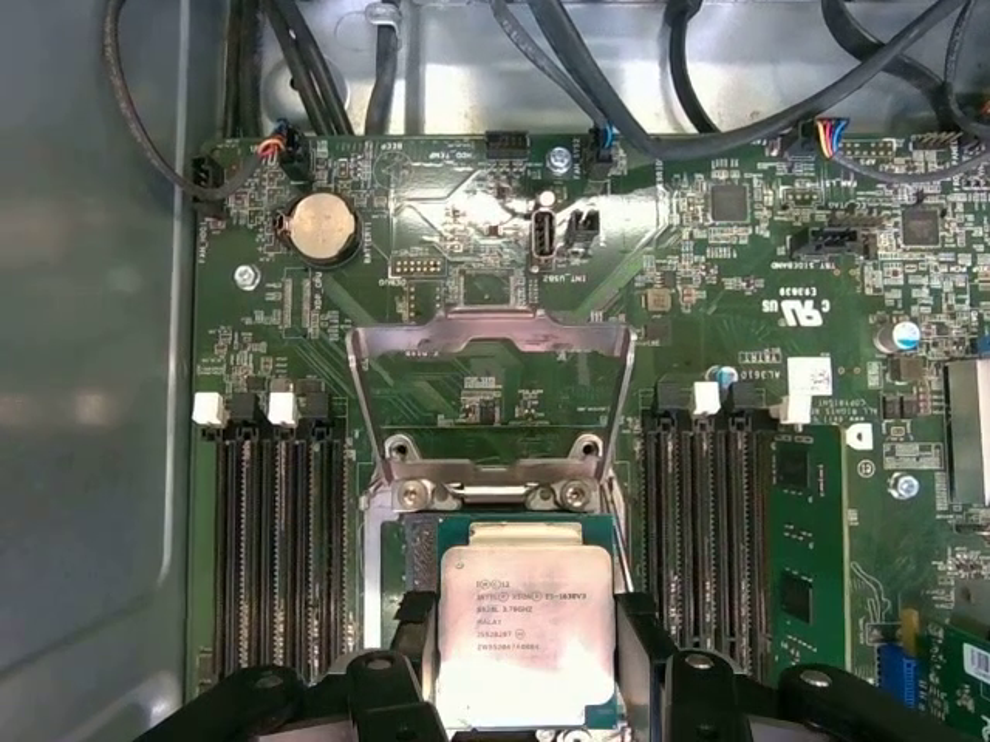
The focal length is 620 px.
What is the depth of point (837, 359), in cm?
18.3
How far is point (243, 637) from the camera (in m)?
0.177
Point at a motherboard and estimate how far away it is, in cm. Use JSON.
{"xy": [709, 367], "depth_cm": 18.3}
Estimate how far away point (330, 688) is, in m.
0.107
